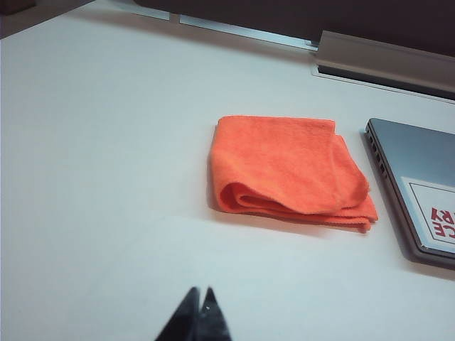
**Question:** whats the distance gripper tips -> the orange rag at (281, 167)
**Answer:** 9.9 in in a straight line.

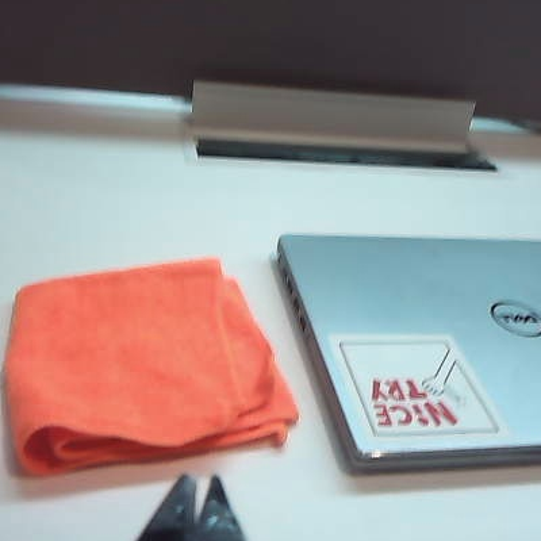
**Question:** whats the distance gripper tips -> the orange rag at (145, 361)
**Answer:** 11.5 in in a straight line.

